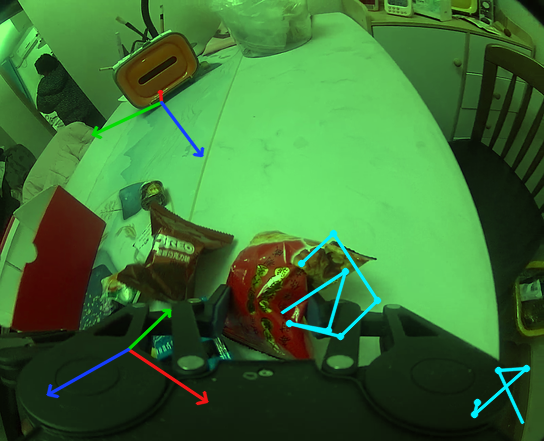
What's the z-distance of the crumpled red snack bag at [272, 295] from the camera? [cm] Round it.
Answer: 12
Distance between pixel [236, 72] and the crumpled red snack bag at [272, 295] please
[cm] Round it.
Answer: 51
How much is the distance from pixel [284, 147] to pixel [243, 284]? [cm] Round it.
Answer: 21
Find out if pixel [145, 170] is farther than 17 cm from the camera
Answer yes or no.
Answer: Yes
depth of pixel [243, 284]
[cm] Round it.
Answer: 13
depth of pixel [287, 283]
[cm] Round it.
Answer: 12
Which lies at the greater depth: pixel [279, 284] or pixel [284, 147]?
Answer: pixel [284, 147]
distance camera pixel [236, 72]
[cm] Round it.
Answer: 47
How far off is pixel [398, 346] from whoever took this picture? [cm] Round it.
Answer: 6
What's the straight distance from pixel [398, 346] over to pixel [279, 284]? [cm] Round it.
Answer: 7
